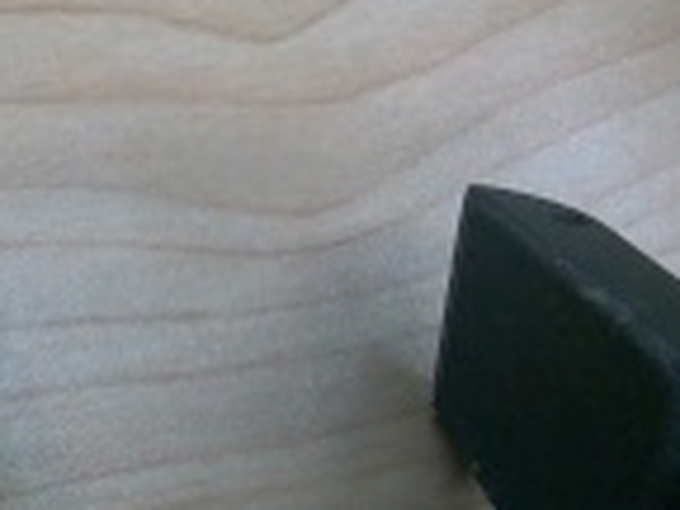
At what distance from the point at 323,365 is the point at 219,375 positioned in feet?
0.036

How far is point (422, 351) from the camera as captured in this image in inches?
4.51

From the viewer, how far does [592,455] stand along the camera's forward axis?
0.254ft

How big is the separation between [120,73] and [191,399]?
42mm

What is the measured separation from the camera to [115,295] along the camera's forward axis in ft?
0.358

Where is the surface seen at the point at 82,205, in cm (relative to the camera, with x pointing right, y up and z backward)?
(-2.9, 0.6, -11.3)

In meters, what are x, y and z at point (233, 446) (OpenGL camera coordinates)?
(-0.011, -0.019, -0.105)

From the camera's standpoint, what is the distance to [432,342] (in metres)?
0.115

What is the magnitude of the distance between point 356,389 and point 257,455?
0.042 ft

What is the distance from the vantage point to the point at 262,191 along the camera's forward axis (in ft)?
0.390

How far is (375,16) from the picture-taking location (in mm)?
134

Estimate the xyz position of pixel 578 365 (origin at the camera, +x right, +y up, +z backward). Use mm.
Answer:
(16, -8, -79)

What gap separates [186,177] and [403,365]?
0.104 ft

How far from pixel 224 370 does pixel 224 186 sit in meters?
0.022

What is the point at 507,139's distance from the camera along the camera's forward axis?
0.129m

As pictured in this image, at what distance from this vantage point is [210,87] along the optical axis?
0.407 feet

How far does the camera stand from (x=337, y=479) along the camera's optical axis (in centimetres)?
10.6
